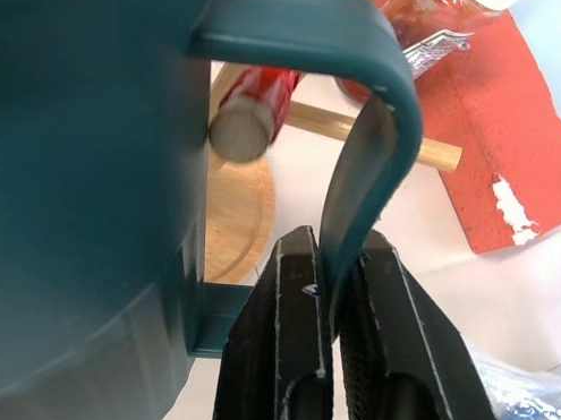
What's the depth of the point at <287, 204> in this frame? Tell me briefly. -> The z-distance from the camera to the point at <287, 204> is 29.3 cm.
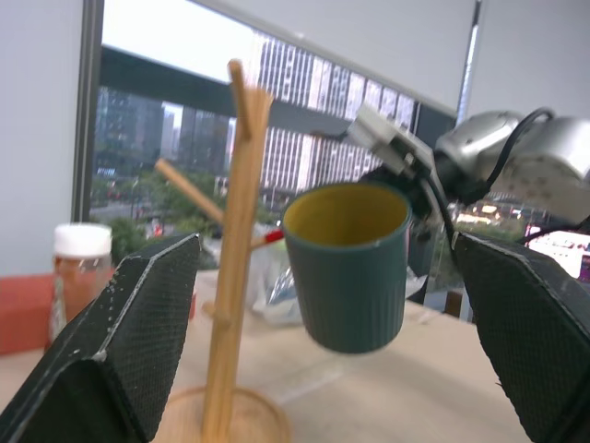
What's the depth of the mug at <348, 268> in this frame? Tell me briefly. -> The z-distance from the camera to the mug at <348, 268> is 20.0 cm.
